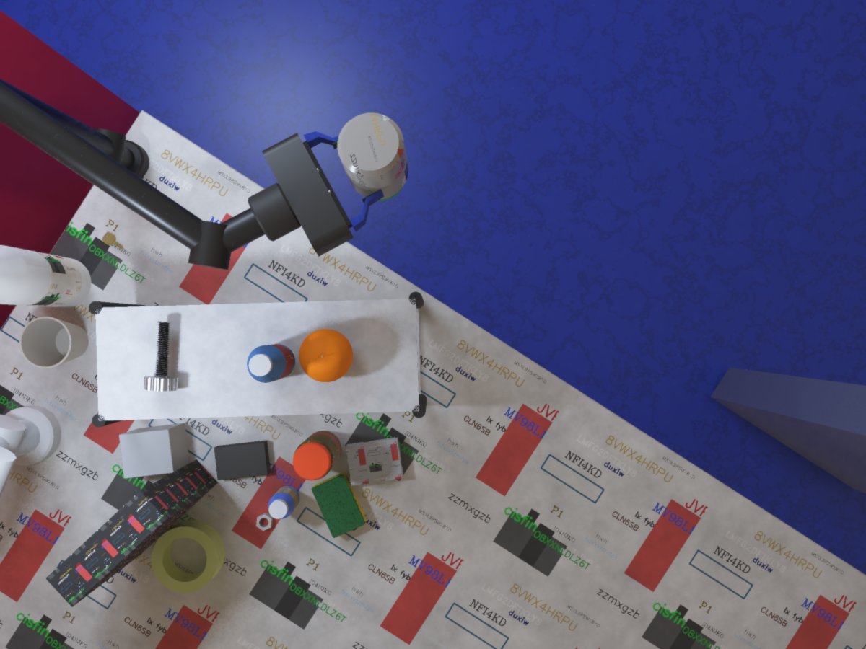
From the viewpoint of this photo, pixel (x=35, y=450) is 5 feet away.
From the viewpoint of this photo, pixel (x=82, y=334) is 5 feet away.
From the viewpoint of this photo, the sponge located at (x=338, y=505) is 5 feet away.
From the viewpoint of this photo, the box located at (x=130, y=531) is 4 feet away.
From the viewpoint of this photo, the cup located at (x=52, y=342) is 5 feet away.
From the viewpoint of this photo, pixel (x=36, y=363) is 5 feet away.
